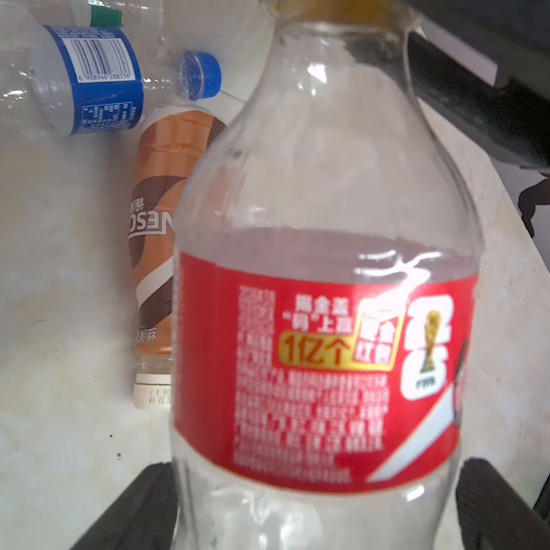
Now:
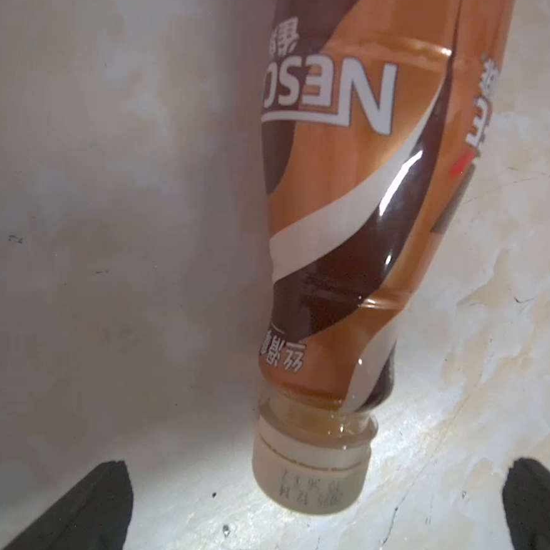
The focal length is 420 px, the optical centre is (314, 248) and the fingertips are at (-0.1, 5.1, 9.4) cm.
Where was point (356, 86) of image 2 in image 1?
[168, 220]
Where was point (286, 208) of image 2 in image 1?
[143, 271]
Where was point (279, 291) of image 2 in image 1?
[141, 309]
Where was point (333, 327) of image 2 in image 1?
[167, 317]
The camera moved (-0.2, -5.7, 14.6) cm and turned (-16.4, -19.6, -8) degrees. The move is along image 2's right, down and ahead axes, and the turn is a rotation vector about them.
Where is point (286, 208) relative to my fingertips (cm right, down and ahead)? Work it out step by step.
Same point in image 1: (143, 271)
Lens distortion: small, but non-square pixels can throw off triangulation
Depth: about 9.8 cm
Right of the camera = (x - centre x) * depth / focal length = (286 - 314) * 9.8 / 420 = -0.7 cm
Down from the camera = (y - centre y) * depth / focal length = (208 - 248) * 9.8 / 420 = -0.9 cm
Offset = (right, down, depth) - fingertips = (-0.7, -0.9, 9.8) - (-0.1, 5.1, 9.4) = (-0.6, -6.0, 0.4) cm
Would closing now pinch that exact spot? no
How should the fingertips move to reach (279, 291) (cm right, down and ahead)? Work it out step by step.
Same point in image 1: (141, 309)
Lens distortion: small
Corrected for the turn = (141, 309) rotated by (16.4, 19.6, 8) degrees = (295, 174)
Parallax in y = 174 - 291 = -117 px
Pixels from centre = 174 - 248 = -74 px
Depth = (focal length * move down - pixels from centre * move ahead) / parallax = (420 * (-5.7) - (-74) * 14.6) / (-117) = (-2394 - (-1080.4)) / (-117) = -1313.6 / (-117) = 11.2 cm
Right of the camera = (x - centre x) * depth / focal length = (279 - 314) * 11.2 / 420 = -0.9 cm
Down from the camera = (y - centre y) * depth / focal length = (291 - 248) * 11.2 / 420 = 1.1 cm
Offset = (right, down, depth) - fingertips = (-0.9, 1.1, 11.2) - (-0.1, 5.1, 9.4) = (-0.8, -4.0, 1.8) cm
Would closing now pinch that exact spot? no
